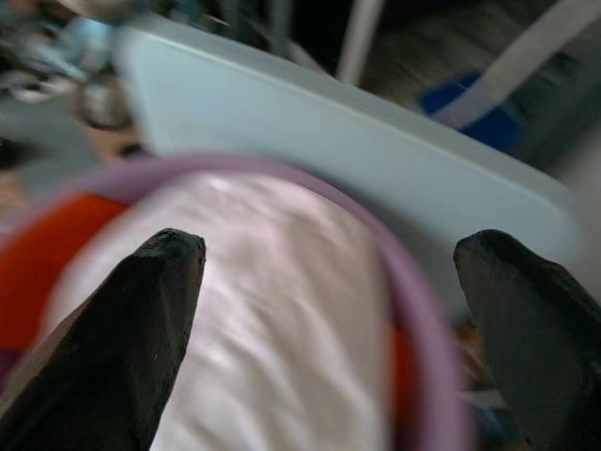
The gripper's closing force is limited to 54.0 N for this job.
Question: Along the camera's depth axis, how much farther is the spot at (407, 222) than the spot at (331, 344)? No need to be exact. Answer in a sentence.
Answer: The depth of the spot at (407, 222) exceeds that of the spot at (331, 344) by 7 cm.

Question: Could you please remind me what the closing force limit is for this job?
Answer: 54.0 N

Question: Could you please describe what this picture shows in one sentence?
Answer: A blurry close-up shows two dark gripper fingers over a round pinkish-purple container holding white and orange fabric-like material, with a pale panel and clutter behind it.

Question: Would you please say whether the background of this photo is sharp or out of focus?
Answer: Out of focus

Question: dist the white cloth at (272, 310) to the spot at (291, 74)? No need to be exact. Answer in a sentence.
Answer: Between the white cloth at (272, 310) and the spot at (291, 74), the distance is 16 cm.

Question: Which is farther from the spot the photo was taken from, the white cloth at (272, 310) or the spot at (180, 99)? Answer in a sentence.
Answer: Of the white cloth at (272, 310) and the spot at (180, 99), the camera is farther from the spot at (180, 99).

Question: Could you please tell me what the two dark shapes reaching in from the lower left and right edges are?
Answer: The gripper's fingers

